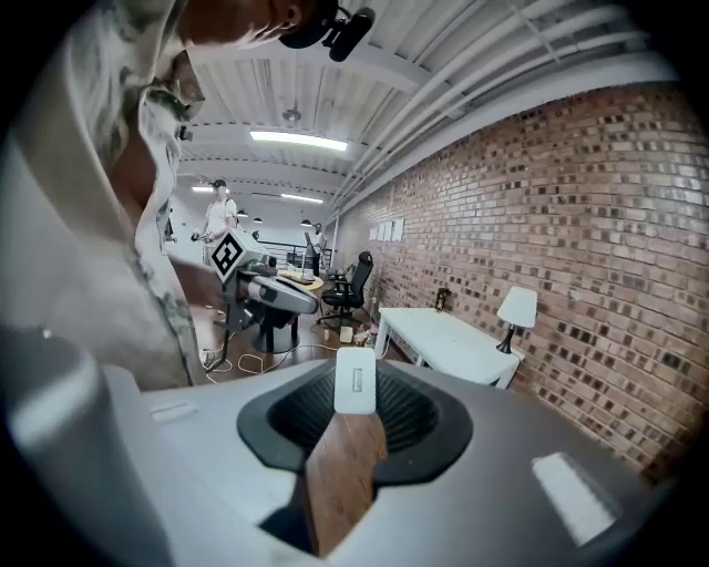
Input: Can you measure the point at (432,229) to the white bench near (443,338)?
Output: 1.09 metres
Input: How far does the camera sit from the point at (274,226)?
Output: 4.67 metres
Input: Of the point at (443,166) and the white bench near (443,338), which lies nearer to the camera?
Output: the white bench near (443,338)
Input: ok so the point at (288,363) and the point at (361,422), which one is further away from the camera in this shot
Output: the point at (288,363)
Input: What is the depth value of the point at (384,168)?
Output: 2.57 metres
